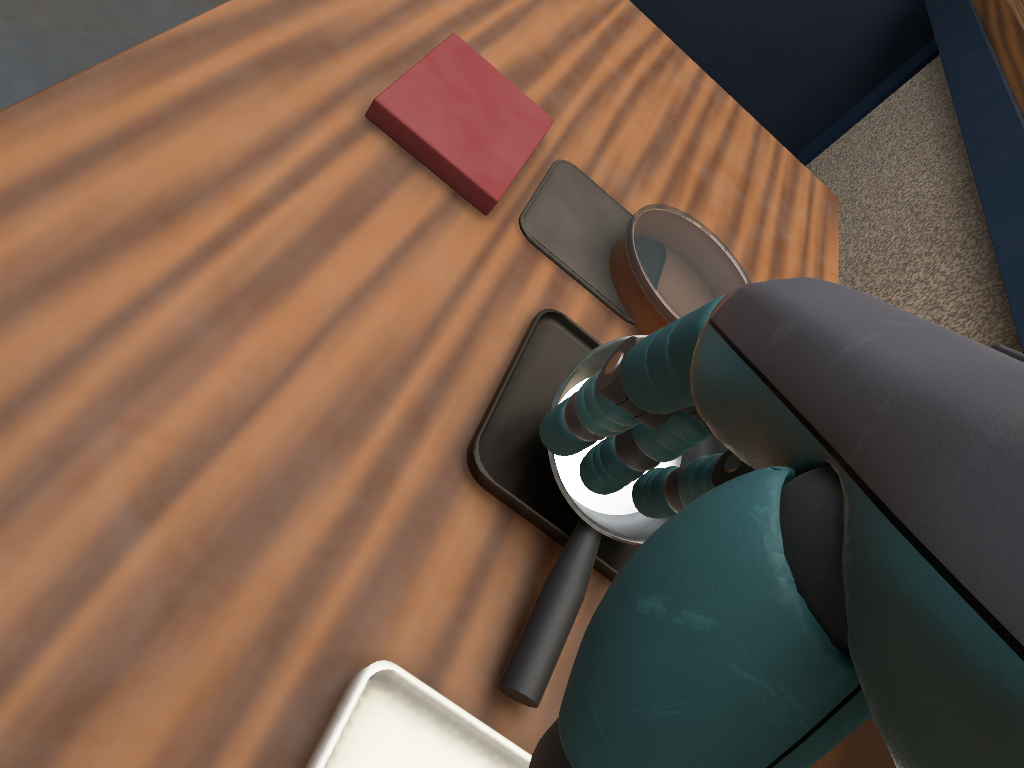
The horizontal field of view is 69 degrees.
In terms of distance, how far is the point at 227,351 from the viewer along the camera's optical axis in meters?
0.37

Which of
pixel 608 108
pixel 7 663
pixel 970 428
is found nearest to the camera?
pixel 970 428

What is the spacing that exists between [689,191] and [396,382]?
0.46 m

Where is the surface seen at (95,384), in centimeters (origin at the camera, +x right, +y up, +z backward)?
(-18.3, 0.0, -32.7)

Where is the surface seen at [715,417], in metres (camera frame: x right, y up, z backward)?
(0.030, -0.005, -0.111)

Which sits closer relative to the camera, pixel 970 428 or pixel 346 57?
pixel 970 428

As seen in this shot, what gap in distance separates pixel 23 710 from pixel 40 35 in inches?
62.82

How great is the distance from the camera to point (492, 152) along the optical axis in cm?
55.9

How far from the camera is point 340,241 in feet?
1.48

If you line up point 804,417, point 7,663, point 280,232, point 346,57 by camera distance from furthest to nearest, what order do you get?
1. point 346,57
2. point 280,232
3. point 7,663
4. point 804,417

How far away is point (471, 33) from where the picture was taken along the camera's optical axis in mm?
668

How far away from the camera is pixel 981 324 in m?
1.29

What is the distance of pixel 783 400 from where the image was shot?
3.69 inches

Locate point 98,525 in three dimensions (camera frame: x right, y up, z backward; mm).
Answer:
(-167, -57, -300)

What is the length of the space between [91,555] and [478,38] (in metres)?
0.55

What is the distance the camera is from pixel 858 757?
39.6cm

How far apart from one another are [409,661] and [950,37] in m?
2.38

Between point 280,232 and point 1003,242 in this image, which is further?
point 1003,242

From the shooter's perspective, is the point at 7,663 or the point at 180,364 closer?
the point at 7,663

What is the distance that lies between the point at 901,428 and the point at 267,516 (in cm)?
31.3

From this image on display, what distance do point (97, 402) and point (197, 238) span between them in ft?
0.37

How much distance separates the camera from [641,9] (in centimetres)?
302.3

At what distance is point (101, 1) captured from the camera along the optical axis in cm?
156.5
